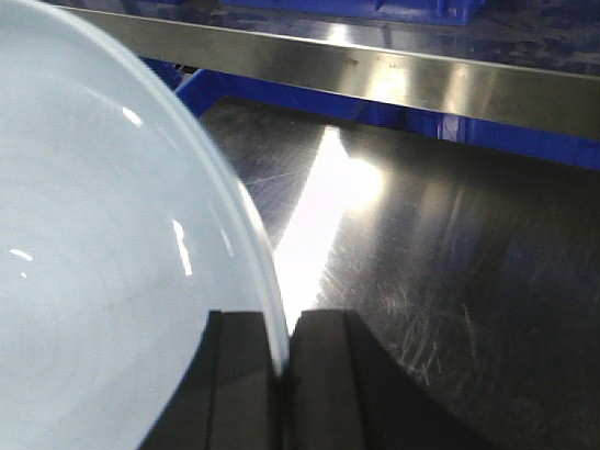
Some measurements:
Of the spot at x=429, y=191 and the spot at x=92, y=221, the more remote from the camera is the spot at x=429, y=191.
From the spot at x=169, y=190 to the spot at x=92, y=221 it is 3.1 centimetres.
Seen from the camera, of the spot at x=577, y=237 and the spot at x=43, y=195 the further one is the spot at x=577, y=237.
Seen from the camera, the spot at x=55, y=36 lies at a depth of 12.7 centimetres.
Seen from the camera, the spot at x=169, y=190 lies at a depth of 13.5 centimetres.
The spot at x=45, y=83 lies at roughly 14.1 centimetres from the camera.
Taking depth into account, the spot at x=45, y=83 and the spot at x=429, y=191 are 42.0 centimetres apart.
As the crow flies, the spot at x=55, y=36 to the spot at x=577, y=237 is 43.3 centimetres.
